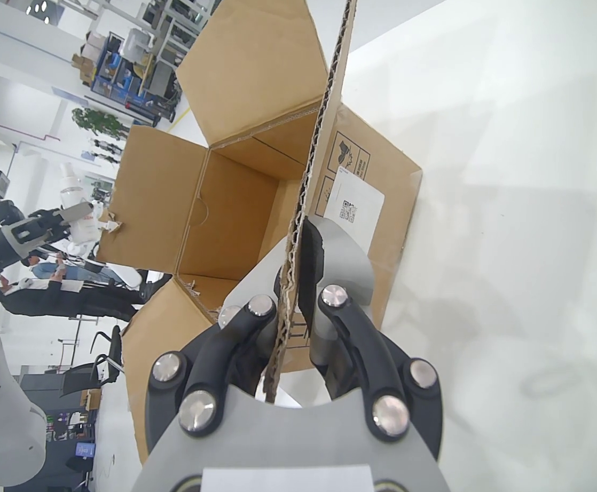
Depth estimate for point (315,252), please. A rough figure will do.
Roughly 0.1 metres.
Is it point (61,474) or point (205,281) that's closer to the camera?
That's point (205,281).
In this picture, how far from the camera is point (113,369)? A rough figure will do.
That's 2.3 metres.
